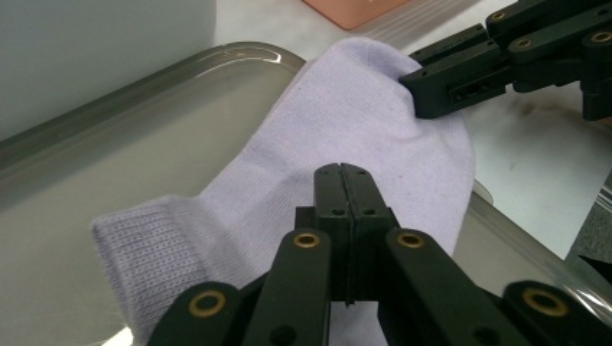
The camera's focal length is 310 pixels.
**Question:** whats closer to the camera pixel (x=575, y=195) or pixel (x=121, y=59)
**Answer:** Pixel (x=121, y=59).

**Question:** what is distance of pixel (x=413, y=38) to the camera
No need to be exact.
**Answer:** About 0.19 meters.

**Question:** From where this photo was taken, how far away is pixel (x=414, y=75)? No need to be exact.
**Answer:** About 0.13 meters.

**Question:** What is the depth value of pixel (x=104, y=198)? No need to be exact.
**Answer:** About 0.11 meters.

